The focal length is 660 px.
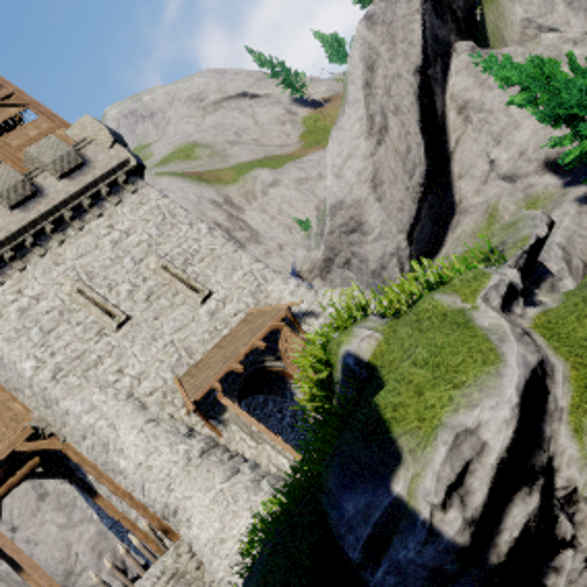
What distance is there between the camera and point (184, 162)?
67.0 meters

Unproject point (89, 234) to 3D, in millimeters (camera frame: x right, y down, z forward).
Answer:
(-8096, -2193, 26100)

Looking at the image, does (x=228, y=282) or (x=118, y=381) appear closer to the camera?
(x=118, y=381)

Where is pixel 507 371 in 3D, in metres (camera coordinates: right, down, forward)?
(2.29, 0.88, 7.24)

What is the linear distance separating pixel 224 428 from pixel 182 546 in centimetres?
437

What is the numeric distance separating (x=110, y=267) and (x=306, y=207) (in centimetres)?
3069

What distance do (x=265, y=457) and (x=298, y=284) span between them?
7.72 meters

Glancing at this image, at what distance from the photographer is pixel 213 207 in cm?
5830

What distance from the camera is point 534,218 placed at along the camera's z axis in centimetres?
1354

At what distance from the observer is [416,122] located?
34636 millimetres

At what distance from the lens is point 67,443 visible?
77.6ft

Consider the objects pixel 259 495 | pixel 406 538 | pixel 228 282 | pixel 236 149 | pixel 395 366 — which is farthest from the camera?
pixel 236 149

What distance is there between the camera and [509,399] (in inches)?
275

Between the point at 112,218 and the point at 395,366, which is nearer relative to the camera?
the point at 395,366

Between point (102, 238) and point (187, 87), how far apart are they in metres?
60.7

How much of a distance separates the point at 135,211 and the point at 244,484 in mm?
12763

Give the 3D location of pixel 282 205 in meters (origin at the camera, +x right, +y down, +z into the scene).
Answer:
(-1.15, -6.89, 55.82)

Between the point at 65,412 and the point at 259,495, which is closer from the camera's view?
the point at 259,495

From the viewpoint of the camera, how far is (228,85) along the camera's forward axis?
78498 mm

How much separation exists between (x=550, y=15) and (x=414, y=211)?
11837 mm

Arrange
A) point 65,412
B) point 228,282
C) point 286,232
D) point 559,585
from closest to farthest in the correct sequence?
1. point 559,585
2. point 65,412
3. point 228,282
4. point 286,232

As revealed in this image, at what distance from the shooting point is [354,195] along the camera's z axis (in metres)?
34.2

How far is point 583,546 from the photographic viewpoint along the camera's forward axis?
7.28m
